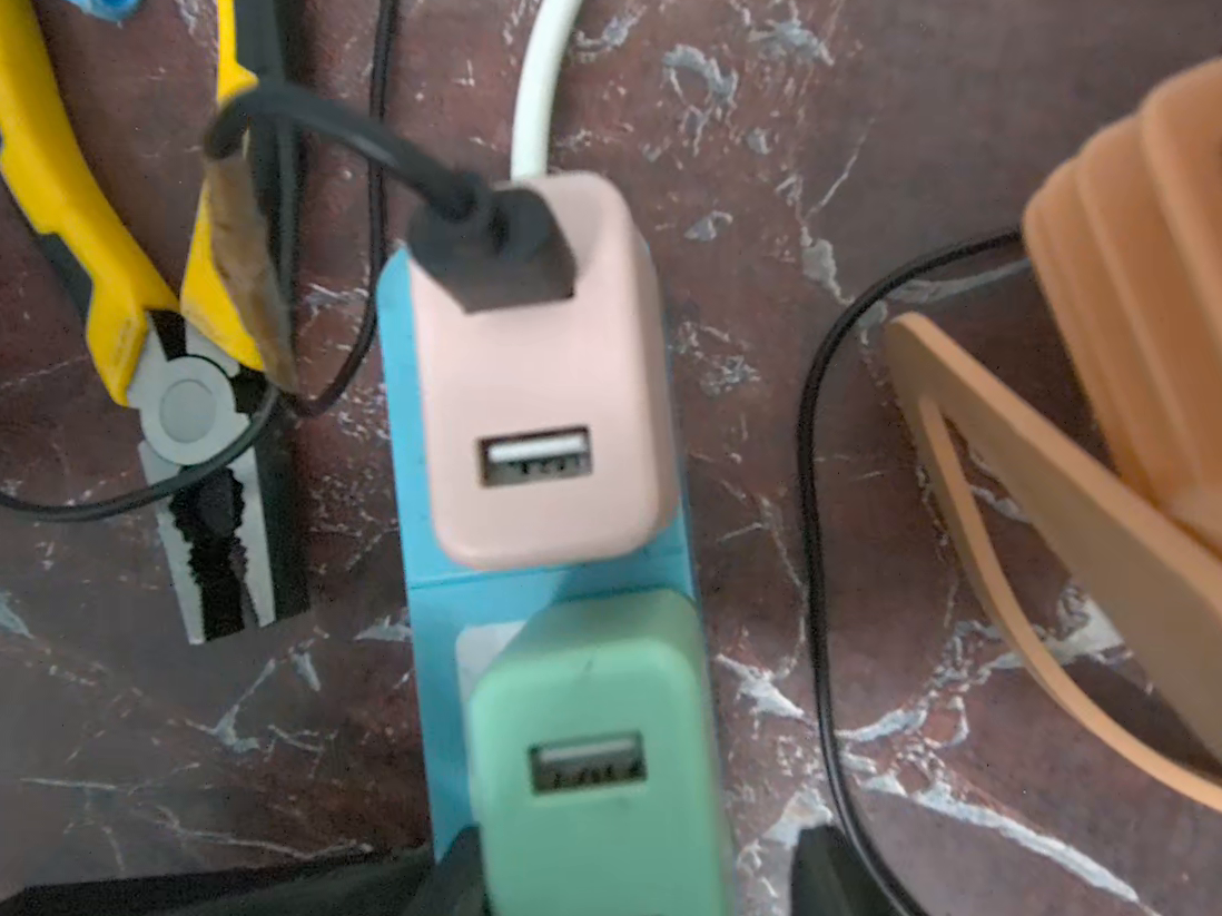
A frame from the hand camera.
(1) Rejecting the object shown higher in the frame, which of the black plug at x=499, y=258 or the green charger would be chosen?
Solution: the green charger
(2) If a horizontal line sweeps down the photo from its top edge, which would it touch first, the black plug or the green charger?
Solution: the black plug
